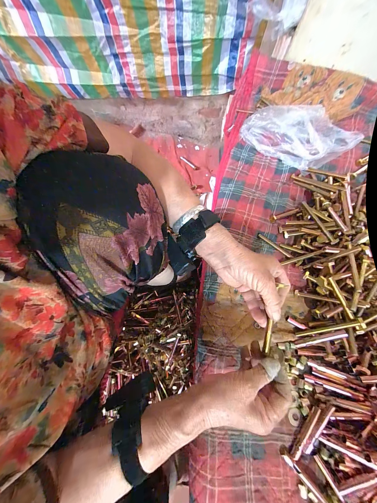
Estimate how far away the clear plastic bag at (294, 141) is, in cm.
47.3
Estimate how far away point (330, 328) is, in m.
0.327
